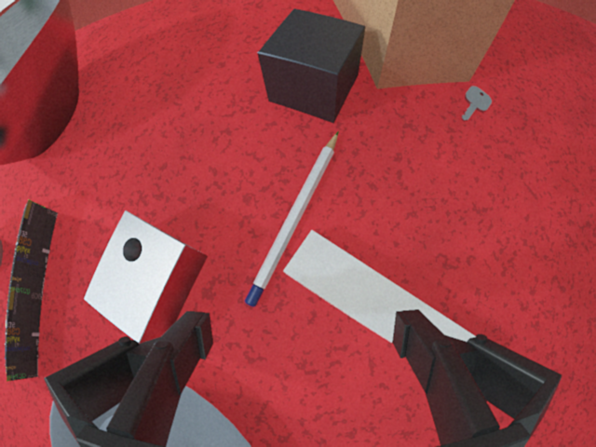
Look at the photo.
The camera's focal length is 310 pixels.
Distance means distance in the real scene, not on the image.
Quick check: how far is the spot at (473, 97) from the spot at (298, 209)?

approx. 17.6cm

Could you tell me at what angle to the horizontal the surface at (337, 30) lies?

approx. 0°

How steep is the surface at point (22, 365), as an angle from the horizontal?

approx. 90°

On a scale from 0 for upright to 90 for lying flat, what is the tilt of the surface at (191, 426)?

approx. 68°

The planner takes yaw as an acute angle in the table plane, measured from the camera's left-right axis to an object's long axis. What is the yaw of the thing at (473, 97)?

approx. 47°

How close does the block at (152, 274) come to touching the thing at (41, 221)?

approx. 8.7cm

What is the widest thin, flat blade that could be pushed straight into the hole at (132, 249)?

approx. 1.5cm

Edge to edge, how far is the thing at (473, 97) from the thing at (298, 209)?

approx. 10.2cm

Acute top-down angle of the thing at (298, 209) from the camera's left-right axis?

approx. 64°

